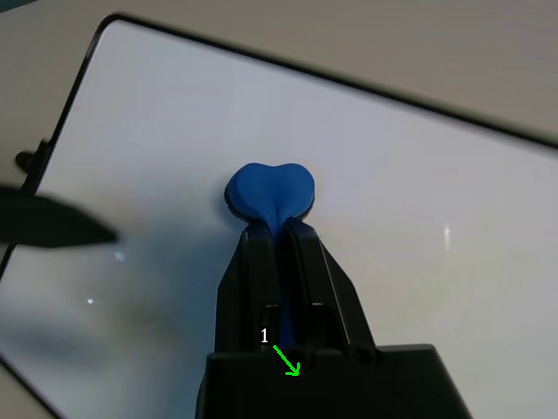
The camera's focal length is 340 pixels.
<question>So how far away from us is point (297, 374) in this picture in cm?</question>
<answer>6.5 centimeters</answer>
